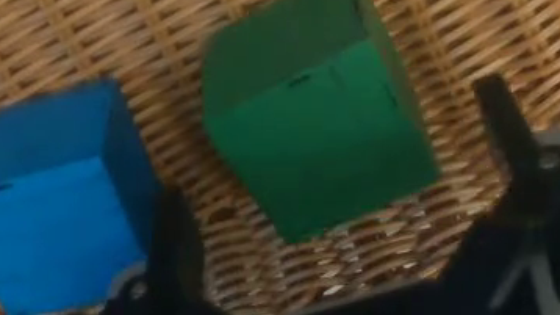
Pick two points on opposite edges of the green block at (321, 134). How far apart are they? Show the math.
Actual span ≈ 7.0 cm
Edges: (261, 7), (361, 217)
Span in the image = √((361 − 261)² + (217 − 7)²) = 233 px
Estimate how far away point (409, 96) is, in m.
0.27
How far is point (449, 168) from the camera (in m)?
0.31
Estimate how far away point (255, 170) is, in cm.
27.2
